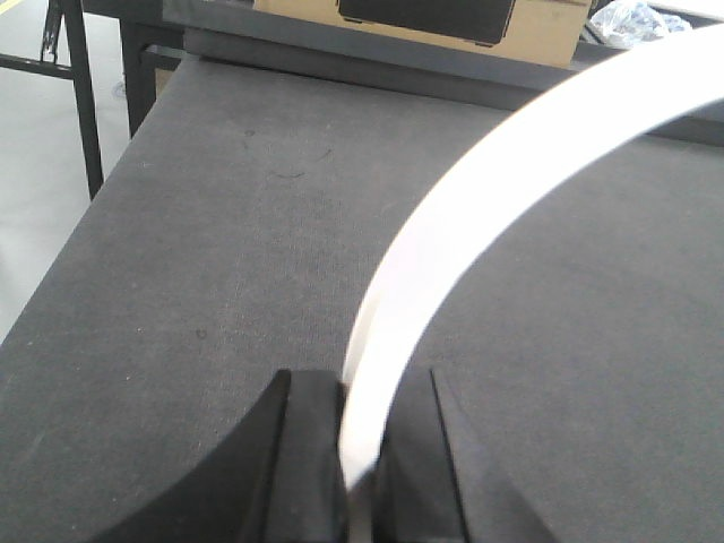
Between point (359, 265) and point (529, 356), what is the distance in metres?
0.168

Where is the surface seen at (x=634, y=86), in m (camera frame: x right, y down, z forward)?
(0.040, -0.022, 0.079)

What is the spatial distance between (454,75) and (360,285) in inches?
17.43

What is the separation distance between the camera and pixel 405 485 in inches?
3.02

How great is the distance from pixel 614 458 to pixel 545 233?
0.271 m

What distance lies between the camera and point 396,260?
8.7cm

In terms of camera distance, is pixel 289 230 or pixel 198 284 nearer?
pixel 198 284

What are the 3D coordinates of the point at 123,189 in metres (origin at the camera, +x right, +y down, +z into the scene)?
(-0.223, -0.056, 0.561)

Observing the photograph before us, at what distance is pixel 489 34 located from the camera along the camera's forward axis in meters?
0.800

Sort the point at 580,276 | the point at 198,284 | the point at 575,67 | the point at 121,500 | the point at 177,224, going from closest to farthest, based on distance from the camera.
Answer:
the point at 121,500 < the point at 198,284 < the point at 177,224 < the point at 580,276 < the point at 575,67

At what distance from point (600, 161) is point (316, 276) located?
49.0cm

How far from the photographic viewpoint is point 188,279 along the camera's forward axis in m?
0.470

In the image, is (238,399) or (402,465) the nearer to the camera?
(402,465)

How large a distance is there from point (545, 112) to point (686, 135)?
3.099ft

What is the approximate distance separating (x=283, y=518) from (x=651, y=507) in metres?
0.394

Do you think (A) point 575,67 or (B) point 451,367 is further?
(A) point 575,67

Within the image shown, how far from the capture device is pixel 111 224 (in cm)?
51.6

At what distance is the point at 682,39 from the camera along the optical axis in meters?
0.082

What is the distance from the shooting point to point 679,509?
375mm

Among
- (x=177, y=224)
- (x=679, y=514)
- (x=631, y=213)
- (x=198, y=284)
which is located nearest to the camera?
(x=679, y=514)

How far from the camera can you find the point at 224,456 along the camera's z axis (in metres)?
0.082

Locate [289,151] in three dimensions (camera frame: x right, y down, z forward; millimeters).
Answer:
(-69, -112, 660)

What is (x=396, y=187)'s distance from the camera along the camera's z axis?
25.05 inches
